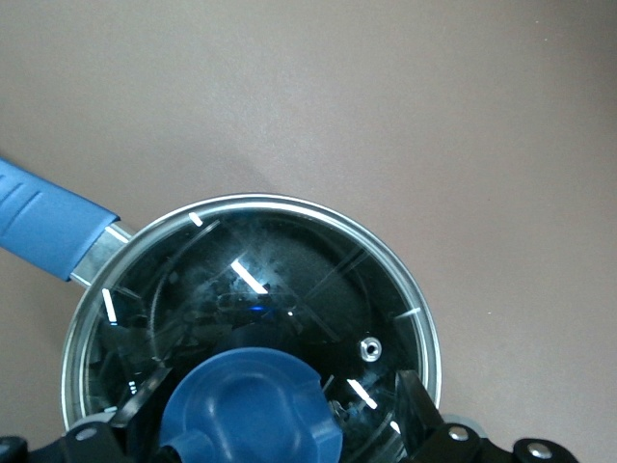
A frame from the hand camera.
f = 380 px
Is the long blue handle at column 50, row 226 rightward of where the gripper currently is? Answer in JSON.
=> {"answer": false}
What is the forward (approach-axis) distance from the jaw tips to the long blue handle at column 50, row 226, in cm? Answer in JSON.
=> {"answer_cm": 0.6}
